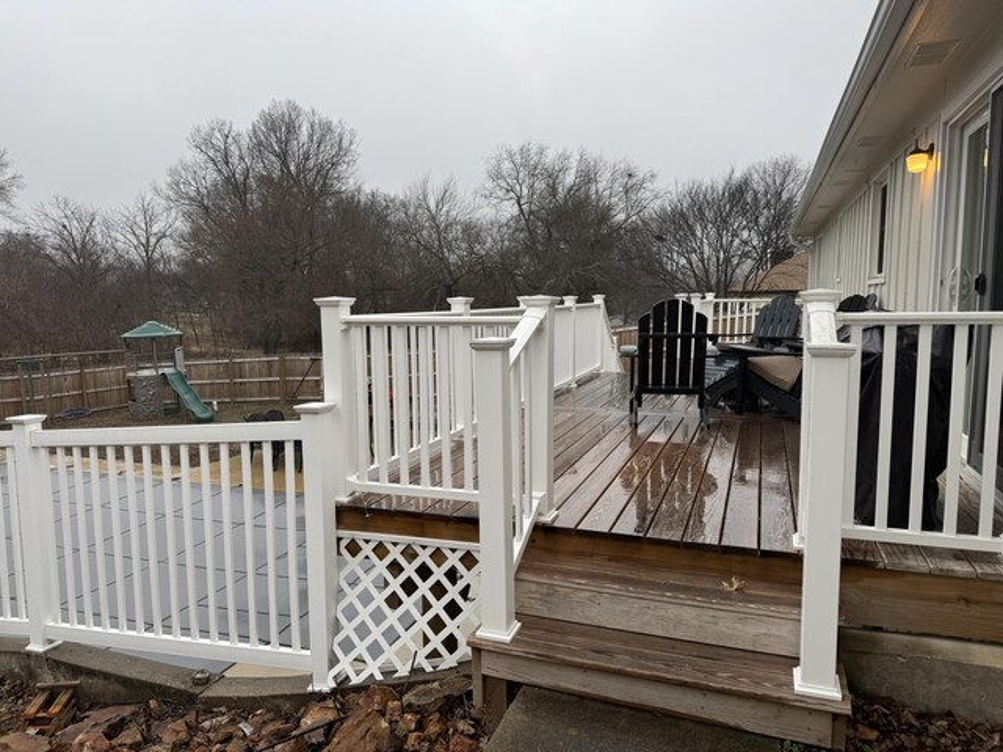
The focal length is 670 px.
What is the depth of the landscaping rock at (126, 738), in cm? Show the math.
Endpoints: (111, 741), (144, 741)
True span ≈ 13.3 cm
Span in pixels = 144 - 111 = 33 px
Depth = focal length × true span / span in pixels = 670 × 13.3 / 33 = 270.0 cm
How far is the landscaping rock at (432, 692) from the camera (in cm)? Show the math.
Endpoints: (401, 702), (471, 688)
True span ≈ 27.5 cm
Span in pixels = √((471 - 401)² + (702 - 688)²) = 71 px
Depth = focal length × true span / span in pixels = 670 × 27.5 / 71 = 259.5 cm
